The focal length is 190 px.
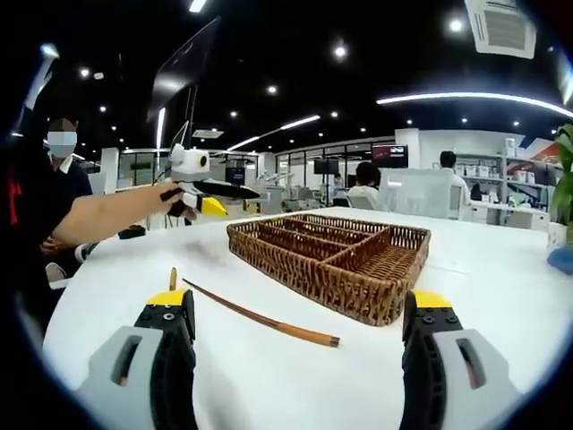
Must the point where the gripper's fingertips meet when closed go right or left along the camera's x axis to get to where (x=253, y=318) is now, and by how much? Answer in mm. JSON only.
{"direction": "left", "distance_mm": 55}

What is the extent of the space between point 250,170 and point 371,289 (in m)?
5.422

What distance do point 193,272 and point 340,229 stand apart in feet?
0.944

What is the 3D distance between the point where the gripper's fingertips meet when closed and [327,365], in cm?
7.6

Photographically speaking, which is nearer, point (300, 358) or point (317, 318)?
point (300, 358)

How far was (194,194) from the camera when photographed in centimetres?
29.6

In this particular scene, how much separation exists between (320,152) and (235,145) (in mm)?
2468

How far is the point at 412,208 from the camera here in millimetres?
875

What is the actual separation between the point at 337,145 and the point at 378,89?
2.523 meters

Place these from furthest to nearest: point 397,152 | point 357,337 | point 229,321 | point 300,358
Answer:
1. point 397,152
2. point 229,321
3. point 357,337
4. point 300,358

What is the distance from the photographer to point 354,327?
0.522ft

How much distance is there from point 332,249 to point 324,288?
0.096 meters

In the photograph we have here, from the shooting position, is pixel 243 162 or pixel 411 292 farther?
pixel 243 162

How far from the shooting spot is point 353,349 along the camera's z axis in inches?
5.07

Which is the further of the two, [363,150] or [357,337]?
[363,150]

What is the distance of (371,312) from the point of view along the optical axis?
0.154m

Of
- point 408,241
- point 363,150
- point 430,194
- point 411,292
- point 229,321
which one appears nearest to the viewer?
point 411,292

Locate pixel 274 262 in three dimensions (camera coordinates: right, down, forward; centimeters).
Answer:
(-3.0, 7.7, 25.8)

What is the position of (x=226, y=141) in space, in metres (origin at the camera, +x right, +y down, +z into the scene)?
(-2.039, -1.955, 5.053)

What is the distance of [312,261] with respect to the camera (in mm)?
206

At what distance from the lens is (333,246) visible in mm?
283

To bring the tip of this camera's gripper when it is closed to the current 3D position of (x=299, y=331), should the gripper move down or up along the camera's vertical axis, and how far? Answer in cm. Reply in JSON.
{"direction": "down", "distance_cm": 6.0}

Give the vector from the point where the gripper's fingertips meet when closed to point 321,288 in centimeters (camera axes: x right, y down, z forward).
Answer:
(1.8, 3.4, 6.9)

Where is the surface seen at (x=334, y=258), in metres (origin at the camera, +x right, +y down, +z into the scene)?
(0.048, 0.061, 0.222)

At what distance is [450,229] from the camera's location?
1.665ft

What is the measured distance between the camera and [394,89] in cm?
252.8

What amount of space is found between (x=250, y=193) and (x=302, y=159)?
5.175 meters
